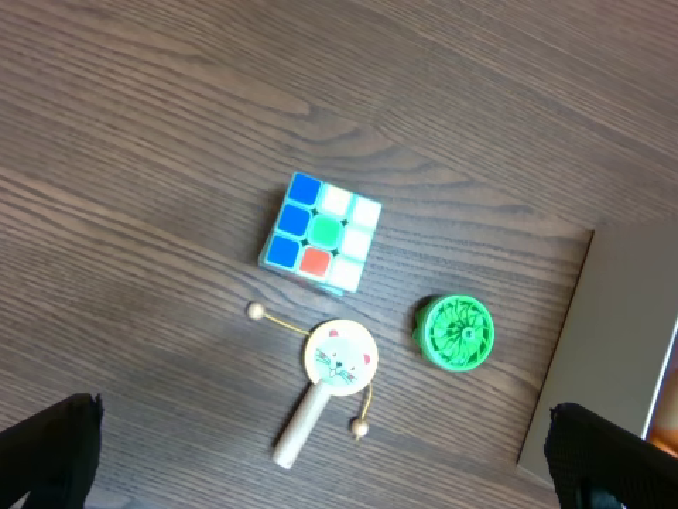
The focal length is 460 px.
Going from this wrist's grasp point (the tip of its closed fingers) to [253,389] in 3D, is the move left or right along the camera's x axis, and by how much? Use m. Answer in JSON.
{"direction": "left", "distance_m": 0.053}

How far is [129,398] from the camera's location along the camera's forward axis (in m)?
0.285

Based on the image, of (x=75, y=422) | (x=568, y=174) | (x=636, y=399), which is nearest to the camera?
(x=75, y=422)

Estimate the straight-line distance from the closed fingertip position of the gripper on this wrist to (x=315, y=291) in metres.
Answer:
0.222

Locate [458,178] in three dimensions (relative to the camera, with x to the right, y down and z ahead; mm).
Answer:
(89, -57, 347)

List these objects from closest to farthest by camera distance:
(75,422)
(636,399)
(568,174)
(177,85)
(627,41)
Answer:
1. (75,422)
2. (636,399)
3. (177,85)
4. (568,174)
5. (627,41)

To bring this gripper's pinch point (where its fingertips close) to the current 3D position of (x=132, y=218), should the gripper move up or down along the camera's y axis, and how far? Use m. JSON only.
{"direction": "up", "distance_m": 0.057}

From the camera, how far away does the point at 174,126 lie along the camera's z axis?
1.005 feet

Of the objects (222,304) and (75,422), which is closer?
(75,422)

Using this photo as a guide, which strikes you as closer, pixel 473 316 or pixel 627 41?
pixel 473 316

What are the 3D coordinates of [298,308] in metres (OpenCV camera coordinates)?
(-0.028, 0.037, 0.313)

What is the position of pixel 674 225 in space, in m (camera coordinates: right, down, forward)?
(0.226, -0.020, 0.312)

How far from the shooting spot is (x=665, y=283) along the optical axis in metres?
0.298

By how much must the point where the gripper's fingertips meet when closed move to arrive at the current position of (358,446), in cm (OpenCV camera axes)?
(1.6, 9.7, 21.8)

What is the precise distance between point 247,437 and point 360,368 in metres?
0.087

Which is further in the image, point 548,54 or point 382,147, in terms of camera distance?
point 548,54

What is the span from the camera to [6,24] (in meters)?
0.289

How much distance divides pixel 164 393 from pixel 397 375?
15.6cm

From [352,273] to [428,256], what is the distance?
9.2 centimetres

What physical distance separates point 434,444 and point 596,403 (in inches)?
4.34

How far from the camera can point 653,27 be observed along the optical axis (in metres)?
0.400

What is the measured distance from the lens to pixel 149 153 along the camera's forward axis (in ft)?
0.988

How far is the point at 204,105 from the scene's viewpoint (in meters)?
0.312

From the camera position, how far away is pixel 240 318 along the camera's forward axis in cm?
30.4

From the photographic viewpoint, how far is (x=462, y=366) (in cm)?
31.1

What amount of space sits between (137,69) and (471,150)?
9.65 inches
